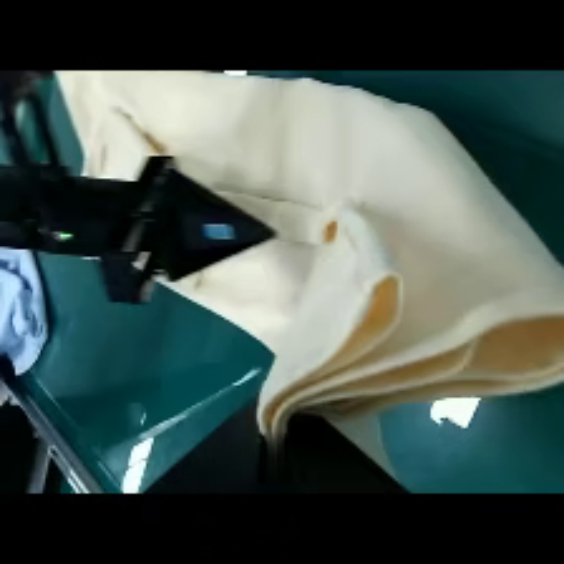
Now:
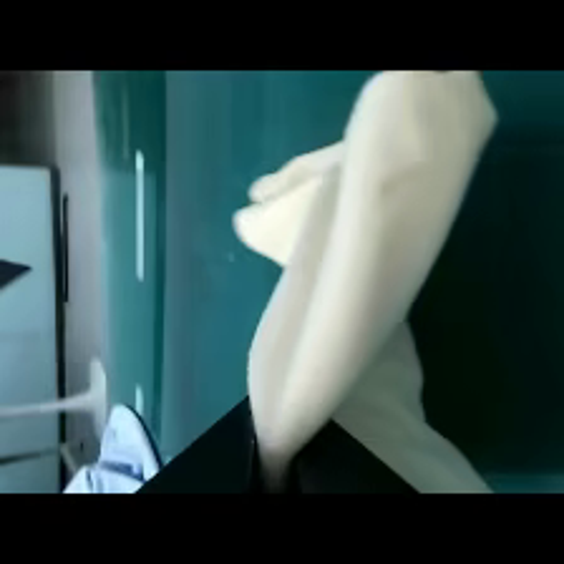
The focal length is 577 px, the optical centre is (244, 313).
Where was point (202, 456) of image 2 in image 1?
on the gripper
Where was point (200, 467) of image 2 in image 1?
on the gripper
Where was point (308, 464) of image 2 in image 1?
on the gripper
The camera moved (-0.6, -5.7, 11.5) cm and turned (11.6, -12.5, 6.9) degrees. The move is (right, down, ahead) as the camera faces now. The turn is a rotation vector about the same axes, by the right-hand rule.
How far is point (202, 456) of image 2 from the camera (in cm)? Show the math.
Match in image 1: it moves with the camera, so can't triangulate
Depth by eye ≈ 12.3 cm
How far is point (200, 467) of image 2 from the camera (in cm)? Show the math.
Match in image 1: it moves with the camera, so can't triangulate
Depth by eye ≈ 11.9 cm
